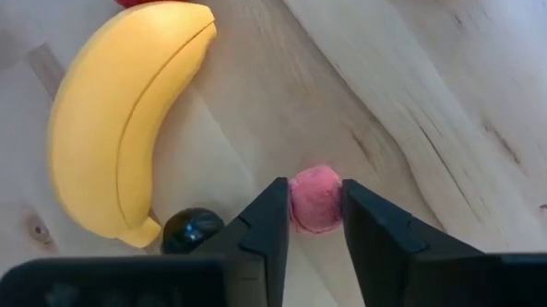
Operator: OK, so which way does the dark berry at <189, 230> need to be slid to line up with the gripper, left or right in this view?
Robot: right
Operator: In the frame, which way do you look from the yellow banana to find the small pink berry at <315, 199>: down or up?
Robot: down
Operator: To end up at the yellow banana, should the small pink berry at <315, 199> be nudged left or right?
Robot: left
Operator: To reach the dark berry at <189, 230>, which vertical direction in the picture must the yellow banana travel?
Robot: down
